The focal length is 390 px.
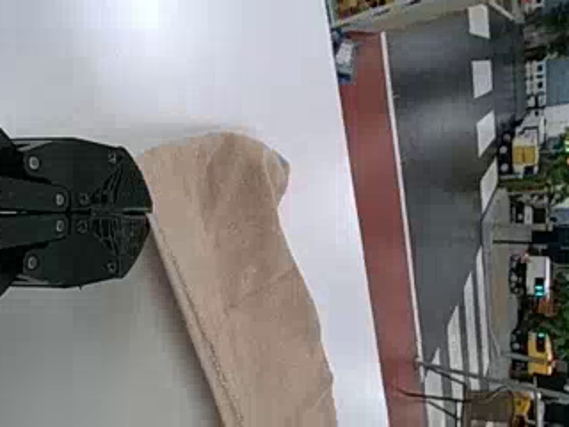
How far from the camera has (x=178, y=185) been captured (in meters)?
0.326

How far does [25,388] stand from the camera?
0.780 ft

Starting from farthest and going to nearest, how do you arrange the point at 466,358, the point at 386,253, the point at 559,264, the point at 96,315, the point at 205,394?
the point at 559,264, the point at 466,358, the point at 386,253, the point at 205,394, the point at 96,315

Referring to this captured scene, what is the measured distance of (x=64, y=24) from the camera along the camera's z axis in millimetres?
264

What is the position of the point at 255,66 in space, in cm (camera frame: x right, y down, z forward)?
(-3.3, -16.4, 42.9)

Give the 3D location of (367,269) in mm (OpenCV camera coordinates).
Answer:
(563, 383, 2644)

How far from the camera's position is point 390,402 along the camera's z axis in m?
3.008

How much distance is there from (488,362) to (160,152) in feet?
24.856

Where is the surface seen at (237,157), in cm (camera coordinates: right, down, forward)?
(-4.6, -5.5, 37.6)

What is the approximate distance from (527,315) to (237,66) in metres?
11.221

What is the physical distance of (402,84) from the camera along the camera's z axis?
3283 millimetres

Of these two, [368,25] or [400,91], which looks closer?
[368,25]

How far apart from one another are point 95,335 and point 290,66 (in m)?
0.374

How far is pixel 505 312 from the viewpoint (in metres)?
8.118

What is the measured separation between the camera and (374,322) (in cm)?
275.5

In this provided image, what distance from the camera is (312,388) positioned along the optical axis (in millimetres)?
498

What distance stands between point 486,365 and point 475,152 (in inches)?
136.92

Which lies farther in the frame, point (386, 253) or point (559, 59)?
point (559, 59)

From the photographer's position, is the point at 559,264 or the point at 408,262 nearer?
the point at 408,262

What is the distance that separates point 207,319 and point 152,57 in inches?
9.17

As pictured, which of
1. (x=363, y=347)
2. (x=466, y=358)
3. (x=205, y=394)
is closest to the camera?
(x=205, y=394)

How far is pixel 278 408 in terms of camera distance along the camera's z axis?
44.6cm

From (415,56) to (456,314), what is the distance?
3.076 m
